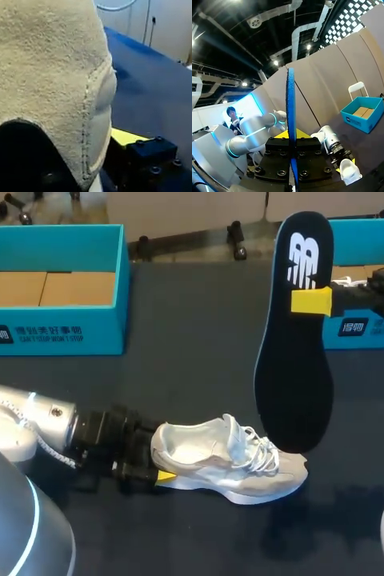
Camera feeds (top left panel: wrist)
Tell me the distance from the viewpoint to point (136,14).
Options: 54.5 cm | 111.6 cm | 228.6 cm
228.6 cm
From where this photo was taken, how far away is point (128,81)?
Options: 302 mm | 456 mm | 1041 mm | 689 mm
302 mm
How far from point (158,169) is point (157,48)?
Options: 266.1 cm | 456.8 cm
266.1 cm
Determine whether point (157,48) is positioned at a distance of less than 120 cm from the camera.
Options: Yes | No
No
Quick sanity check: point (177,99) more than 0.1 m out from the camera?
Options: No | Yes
Yes
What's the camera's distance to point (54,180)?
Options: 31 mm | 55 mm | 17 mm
55 mm
